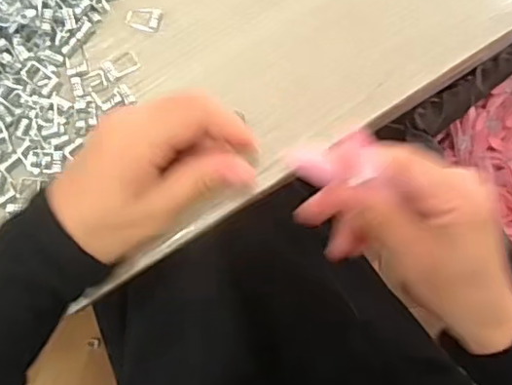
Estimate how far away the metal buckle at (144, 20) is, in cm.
38.6
